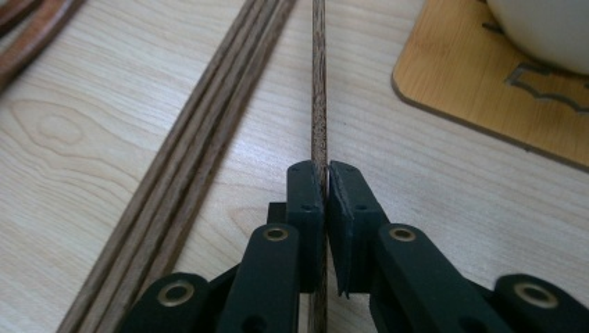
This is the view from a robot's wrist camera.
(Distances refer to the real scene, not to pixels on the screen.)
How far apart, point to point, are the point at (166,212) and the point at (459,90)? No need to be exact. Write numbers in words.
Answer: Five inches.
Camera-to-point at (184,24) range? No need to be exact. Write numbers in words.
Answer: Six inches.
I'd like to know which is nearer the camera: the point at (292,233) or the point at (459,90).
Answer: The point at (292,233).
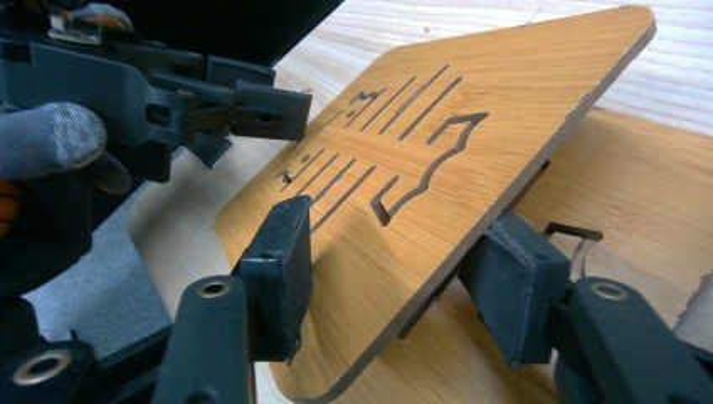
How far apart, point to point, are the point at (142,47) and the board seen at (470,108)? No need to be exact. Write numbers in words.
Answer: Seven inches.
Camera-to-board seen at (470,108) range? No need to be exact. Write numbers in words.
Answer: Four inches.
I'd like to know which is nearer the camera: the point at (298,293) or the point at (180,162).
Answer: The point at (298,293).
